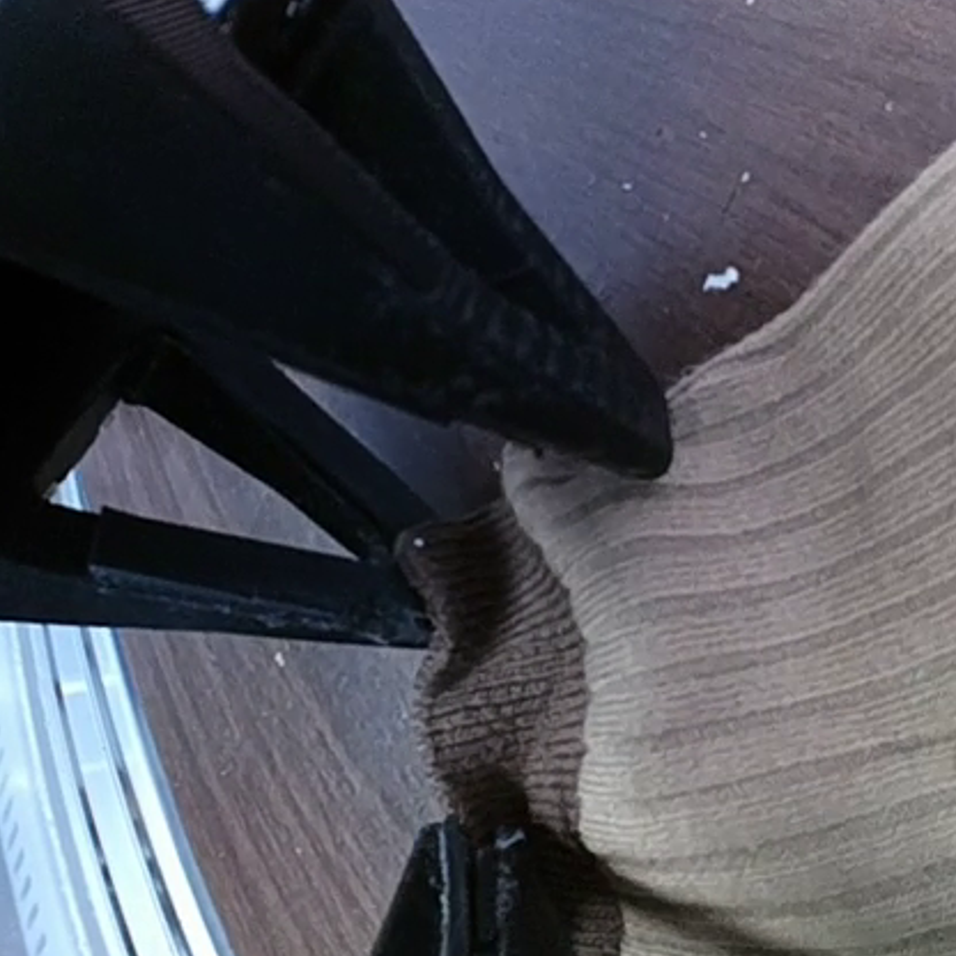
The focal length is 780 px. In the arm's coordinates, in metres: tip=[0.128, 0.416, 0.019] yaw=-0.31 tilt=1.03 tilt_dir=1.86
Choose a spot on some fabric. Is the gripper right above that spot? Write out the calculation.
Fabric: at (826, 697)
Where the gripper would land: (507, 850)
Offset right in the picture ≈ 0.048 m
Offset up in the picture ≈ 0.018 m
Picture right, in the arm's axes = (cos(yaw), sin(yaw)) = (cos(-0.31), sin(-0.31)) = (0.952, -0.305)
Picture up, in the arm's axes = (-sin(yaw), cos(yaw)) = (0.305, 0.952)
Move = offset right · picture right + offset up · picture up = 0.048 · (0.952, -0.305) + 0.018 · (0.305, 0.952) = (0.051, 0.002) m
Goal = tip + move = (0.128, 0.416) + (0.051, 0.002) = (0.179, 0.418) m
Length of the move = √(0.051² + 0.002²) = 0.051 m
Lined up (within 0.02 m)? 0.051 ≥ 0.02, so no
